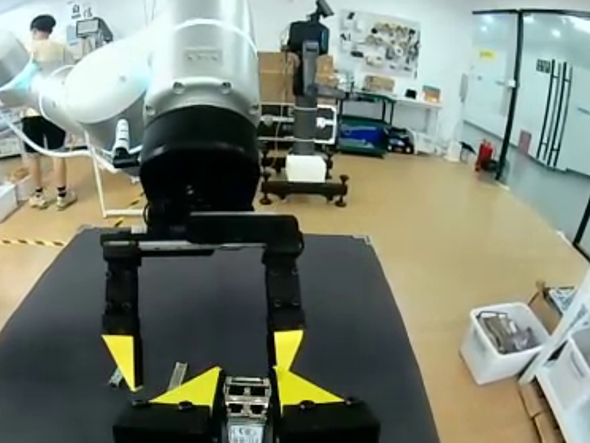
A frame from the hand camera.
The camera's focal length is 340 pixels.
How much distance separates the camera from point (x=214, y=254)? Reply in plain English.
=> Its depth is about 0.634 metres.
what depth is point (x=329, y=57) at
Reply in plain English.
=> Looks like 3.010 metres.
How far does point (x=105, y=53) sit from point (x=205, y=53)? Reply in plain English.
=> Somewhere around 0.132 metres.
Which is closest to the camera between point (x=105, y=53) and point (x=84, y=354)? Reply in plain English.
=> The nearer one is point (x=105, y=53).
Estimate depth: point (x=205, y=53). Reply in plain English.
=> It's about 0.207 metres away.
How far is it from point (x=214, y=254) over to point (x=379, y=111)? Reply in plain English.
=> I'd say 3.469 metres.
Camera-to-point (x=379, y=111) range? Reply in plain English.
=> The camera is 3.630 metres from point (x=379, y=111).
